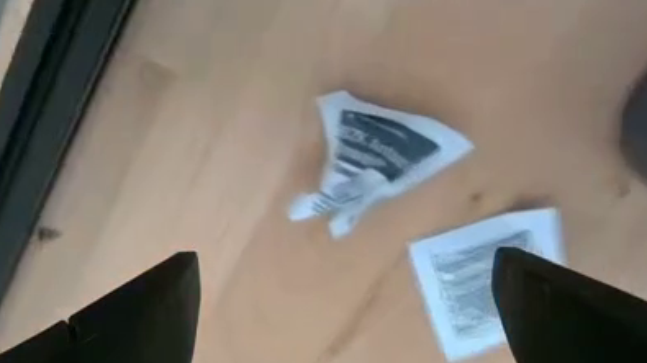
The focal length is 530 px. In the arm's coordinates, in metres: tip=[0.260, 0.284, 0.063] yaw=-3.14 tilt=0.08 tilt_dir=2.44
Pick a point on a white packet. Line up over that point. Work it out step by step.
White packet: pixel (390, 146)
Going straight down, the gripper lands at: (315, 159)
Gap right in the image ≈ 0.022 m
Gap up in the image ≈ 0.005 m
Image right, in the arm's axes = (cos(yaw), sin(yaw)) = (cos(-3.14), sin(-3.14)) = (-1.000, -0.002)
Image up, in the arm's axes = (-sin(yaw), cos(yaw)) = (0.002, -1.000)
Move = gap right · image right + gap up · image up = 0.022 · (-1.000, -0.002) + 0.005 · (0.002, -1.000) = (-0.022, -0.005) m
New position = tip + move = (0.260, 0.284) + (-0.022, -0.005) = (0.238, 0.279) m
Length of the move = √((-0.022)² + (-0.005)²) = 0.023 m
Lined up already (within 0.02 m)? 0.023 ≥ 0.02, so no
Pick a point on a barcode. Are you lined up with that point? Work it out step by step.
Barcode: pixel (462, 267)
Going straight down, the gripper lands at: (315, 159)
Gap right in the image ≈ 0.052 m
Gap up in the image ≈ -0.042 m
Image right, in the arm's axes = (cos(yaw), sin(yaw)) = (cos(-3.14), sin(-3.14)) = (-1.000, -0.002)
Image up, in the arm's axes = (-sin(yaw), cos(yaw)) = (0.002, -1.000)
Move = gap right · image right + gap up · image up = 0.052 · (-1.000, -0.002) + (-0.042) · (0.002, -1.000) = (-0.052, 0.042) m
New position = tip + move = (0.260, 0.284) + (-0.052, 0.042) = (0.208, 0.326) m
Length of the move = √((-0.052)² + 0.042²) = 0.067 m
Lined up (within 0.02 m)? 0.067 ≥ 0.02, so no
